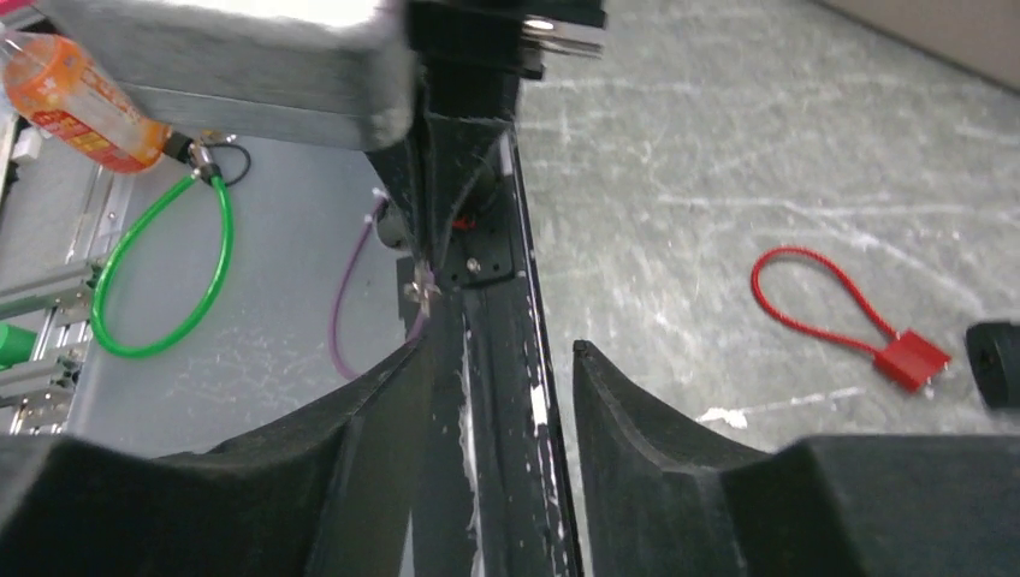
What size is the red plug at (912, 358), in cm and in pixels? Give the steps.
Real span ≈ 3.6 cm
Opposite edges: (896, 381), (926, 339)
Span in the image = √((926 - 896)² + (381 - 339)²) = 52 px
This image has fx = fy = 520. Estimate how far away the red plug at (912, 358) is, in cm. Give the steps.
Distance = focal length · real span / span in the image = 520 · 3.6 / 52 = 36.0 cm
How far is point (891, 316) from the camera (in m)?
0.38
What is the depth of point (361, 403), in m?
0.10
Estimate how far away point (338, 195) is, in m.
0.57
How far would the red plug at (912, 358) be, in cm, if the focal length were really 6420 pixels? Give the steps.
Distance = focal length · real span / span in the image = 6420 · 3.6 / 52 = 444.5 cm
